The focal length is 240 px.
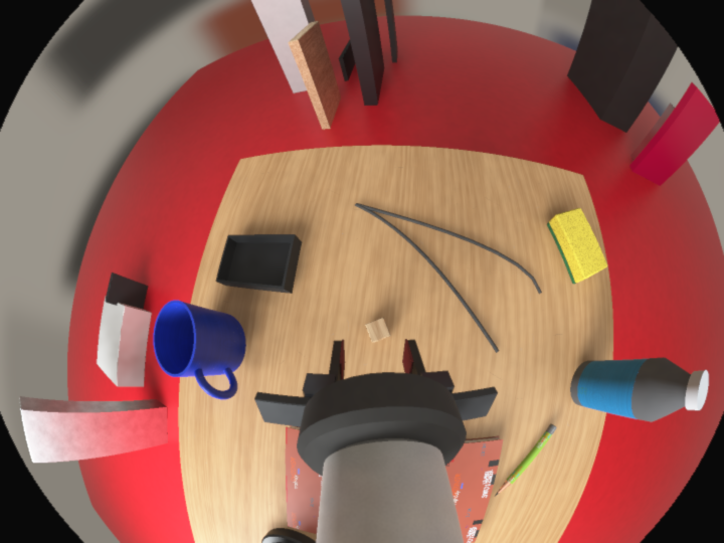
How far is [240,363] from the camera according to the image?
0.259 meters

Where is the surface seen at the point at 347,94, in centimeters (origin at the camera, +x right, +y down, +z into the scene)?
(-11.3, -137.9, 152.3)

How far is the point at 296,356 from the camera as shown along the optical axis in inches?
9.97

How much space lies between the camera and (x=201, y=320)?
20.4 centimetres

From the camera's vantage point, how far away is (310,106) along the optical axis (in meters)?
1.543

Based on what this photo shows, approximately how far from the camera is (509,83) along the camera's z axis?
1.366 metres

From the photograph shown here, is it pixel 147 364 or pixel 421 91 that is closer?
pixel 147 364

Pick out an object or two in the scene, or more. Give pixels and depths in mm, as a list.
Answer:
- sponge (576, 244): 208 mm
- block (377, 330): 230 mm
- tray (259, 261): 294 mm
- mug (209, 349): 202 mm
- pen (528, 458): 165 mm

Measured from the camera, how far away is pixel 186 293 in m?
1.211

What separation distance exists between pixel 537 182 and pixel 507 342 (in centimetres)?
23.2

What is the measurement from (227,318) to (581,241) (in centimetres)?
44.5

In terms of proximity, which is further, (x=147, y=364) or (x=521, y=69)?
(x=521, y=69)

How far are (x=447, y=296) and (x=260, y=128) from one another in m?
1.968

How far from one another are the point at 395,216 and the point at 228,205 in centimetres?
26.7

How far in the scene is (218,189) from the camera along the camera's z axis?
1.421 metres

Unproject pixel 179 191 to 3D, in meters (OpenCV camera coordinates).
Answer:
(-1.527, -0.669, 1.539)

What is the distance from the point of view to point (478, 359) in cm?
22.1
